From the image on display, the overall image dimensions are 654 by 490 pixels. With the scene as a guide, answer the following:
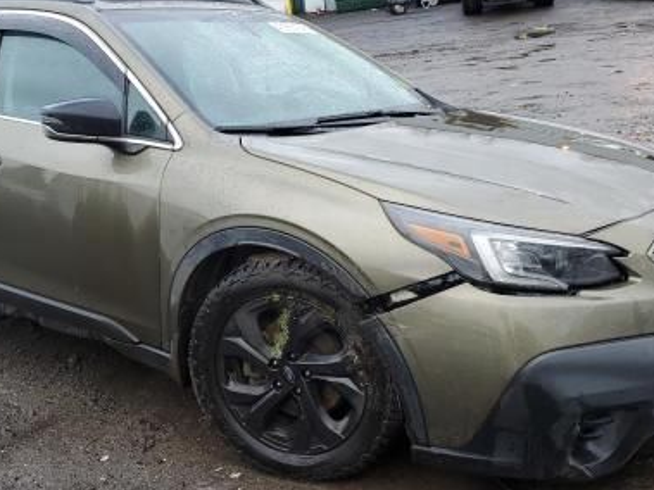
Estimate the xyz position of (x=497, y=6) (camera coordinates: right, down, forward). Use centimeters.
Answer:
(536, -753, 2923)

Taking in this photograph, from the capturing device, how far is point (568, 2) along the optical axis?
2709 cm

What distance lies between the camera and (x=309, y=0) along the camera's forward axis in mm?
36589

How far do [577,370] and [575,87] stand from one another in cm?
1014

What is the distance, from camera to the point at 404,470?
3254 millimetres

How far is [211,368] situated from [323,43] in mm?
1862

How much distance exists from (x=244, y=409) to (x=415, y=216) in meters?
0.97

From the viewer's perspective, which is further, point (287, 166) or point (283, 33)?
point (283, 33)

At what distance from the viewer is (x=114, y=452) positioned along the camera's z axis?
3.58 m

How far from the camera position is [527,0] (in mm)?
28451

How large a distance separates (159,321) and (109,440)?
0.63 metres

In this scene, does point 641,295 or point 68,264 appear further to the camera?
point 68,264

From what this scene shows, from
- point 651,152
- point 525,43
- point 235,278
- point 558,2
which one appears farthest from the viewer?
point 558,2

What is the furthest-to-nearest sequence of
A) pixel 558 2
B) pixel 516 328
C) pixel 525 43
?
pixel 558 2 → pixel 525 43 → pixel 516 328

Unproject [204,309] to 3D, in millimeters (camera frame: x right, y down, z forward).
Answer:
(-430, 227, 3199)

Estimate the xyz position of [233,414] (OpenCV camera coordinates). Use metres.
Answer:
(-0.33, 0.61, 3.28)

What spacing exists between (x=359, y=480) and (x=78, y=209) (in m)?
1.48

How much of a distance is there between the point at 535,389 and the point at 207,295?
3.91 ft

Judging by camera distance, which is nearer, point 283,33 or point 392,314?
point 392,314

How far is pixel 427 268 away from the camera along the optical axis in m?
2.74

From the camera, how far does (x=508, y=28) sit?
2239cm

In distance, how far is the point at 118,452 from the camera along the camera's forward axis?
3575mm

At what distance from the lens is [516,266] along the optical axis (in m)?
2.71
